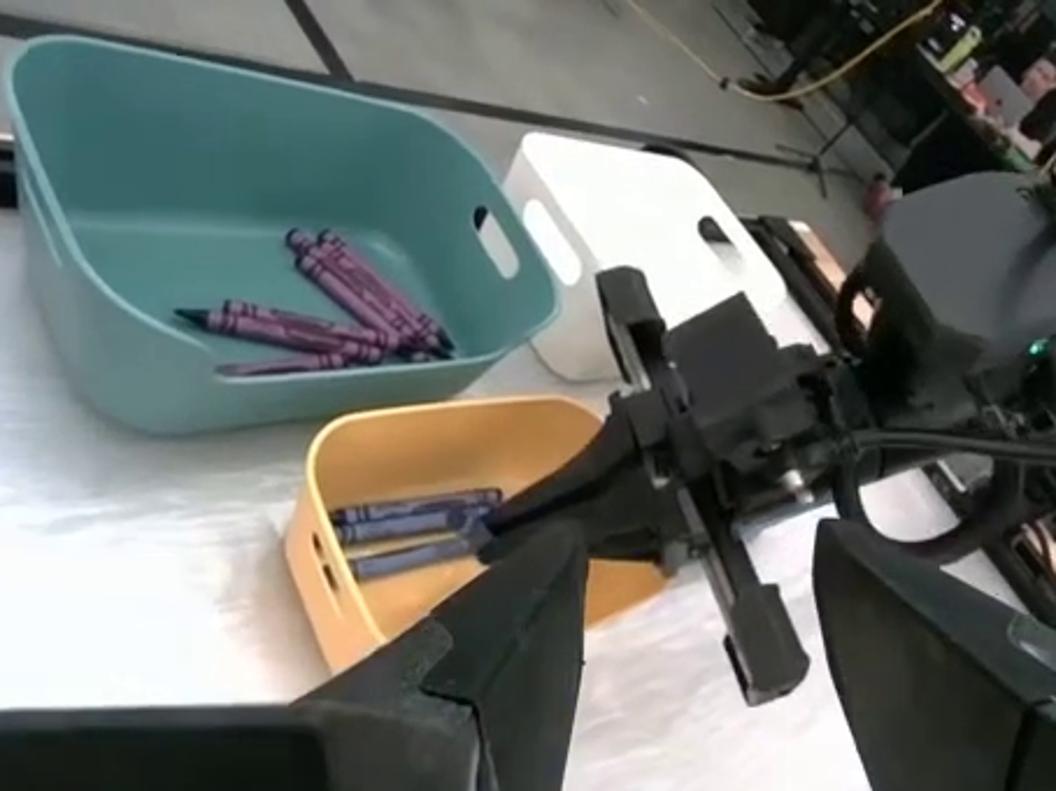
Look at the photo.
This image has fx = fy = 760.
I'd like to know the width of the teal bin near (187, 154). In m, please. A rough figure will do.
0.21 m
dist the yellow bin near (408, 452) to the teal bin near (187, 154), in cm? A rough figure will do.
17 cm
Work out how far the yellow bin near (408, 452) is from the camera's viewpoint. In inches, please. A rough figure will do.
12 in
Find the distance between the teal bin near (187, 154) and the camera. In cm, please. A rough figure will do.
33 cm
